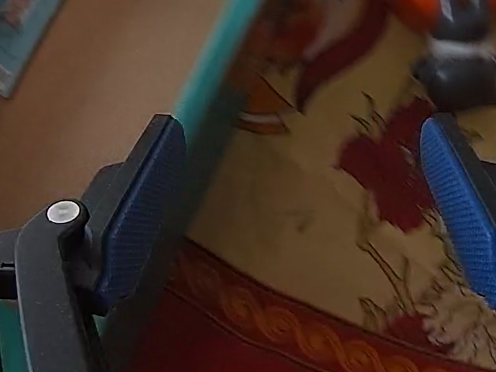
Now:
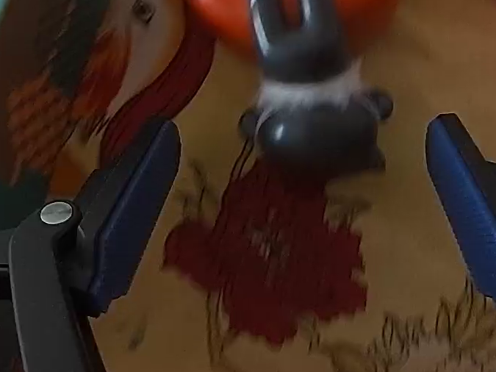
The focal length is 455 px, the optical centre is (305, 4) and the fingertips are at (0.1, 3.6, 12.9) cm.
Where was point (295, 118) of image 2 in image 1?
[457, 64]
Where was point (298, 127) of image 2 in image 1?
[458, 71]
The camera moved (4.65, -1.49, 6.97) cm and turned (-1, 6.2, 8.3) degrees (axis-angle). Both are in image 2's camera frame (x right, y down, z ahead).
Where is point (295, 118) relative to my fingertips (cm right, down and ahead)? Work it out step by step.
In image 1: (457, 64)
Lens distortion: too large to triangulate
Depth ~ 11.1 cm
Right of the camera = (x - centre x) * depth / focal length = (295 - 305) * 11.1 / 455 = -0.2 cm
Down from the camera = (y - centre y) * depth / focal length = (118 - 4) * 11.1 / 455 = 2.8 cm
Offset = (right, down, depth) - fingertips = (-0.2, 2.8, 11.1) - (0.1, 3.6, 12.9) = (-0.3, -0.8, -1.8) cm
Would the fingertips close on that exact spot? maybe
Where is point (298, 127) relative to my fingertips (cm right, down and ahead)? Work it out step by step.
In image 1: (458, 71)
Lens distortion: too large to triangulate
Depth ~ 11.1 cm
Right of the camera = (x - centre x) * depth / focal length = (298 - 305) * 11.1 / 455 = -0.2 cm
Down from the camera = (y - centre y) * depth / focal length = (127 - 4) * 11.1 / 455 = 3.0 cm
Offset = (right, down, depth) - fingertips = (-0.2, 3.0, 11.1) - (0.1, 3.6, 12.9) = (-0.3, -0.6, -1.8) cm
Would the fingertips close on that exact spot? maybe
